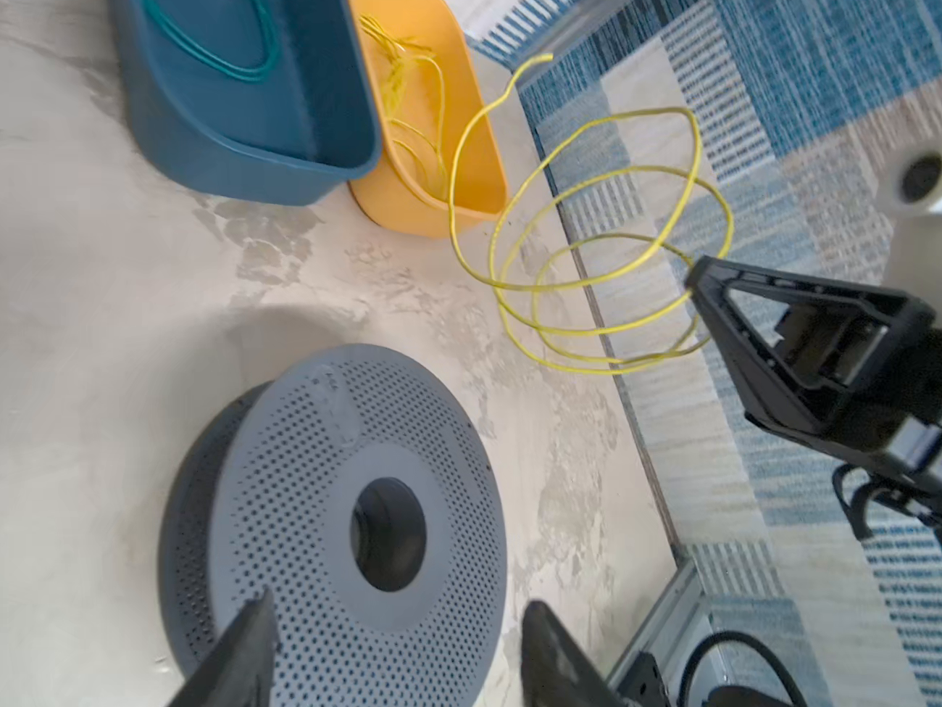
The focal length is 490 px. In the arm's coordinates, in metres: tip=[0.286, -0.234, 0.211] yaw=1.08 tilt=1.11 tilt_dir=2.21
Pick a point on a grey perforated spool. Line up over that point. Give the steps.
Grey perforated spool: pixel (385, 654)
Going straight down, the gripper lands at: (116, 629)
Offset right in the picture ~ 0.107 m
Offset up in the picture ~ -0.012 m
Picture right, in the arm's axes = (cos(yaw), sin(yaw)) = (cos(1.08), sin(1.08)) = (0.471, 0.882)
Picture up, in the arm's axes = (-sin(yaw), cos(yaw)) = (-0.882, 0.471)
Move = offset right * picture right + offset up * picture up = 0.107 * (0.471, 0.882) + (-0.012) * (-0.882, 0.471) = (0.061, 0.089) m
Goal = tip + move = (0.286, -0.234) + (0.061, 0.089) = (0.347, -0.145) m
Length of the move = sqrt(0.061**2 + 0.089**2) = 0.108 m
Lined up before moving (within 0.02 m)? 0.108 >= 0.02, so no
